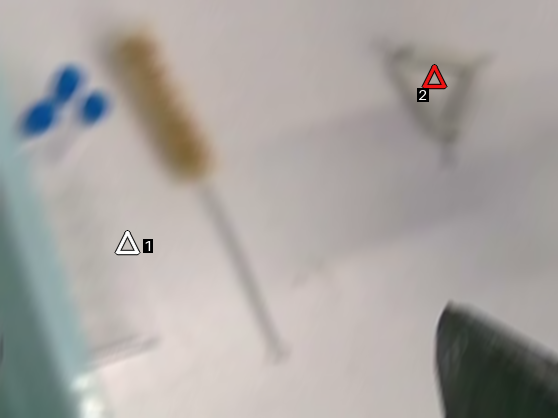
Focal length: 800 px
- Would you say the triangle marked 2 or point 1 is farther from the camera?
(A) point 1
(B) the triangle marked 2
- B
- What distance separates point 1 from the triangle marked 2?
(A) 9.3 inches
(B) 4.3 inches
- A
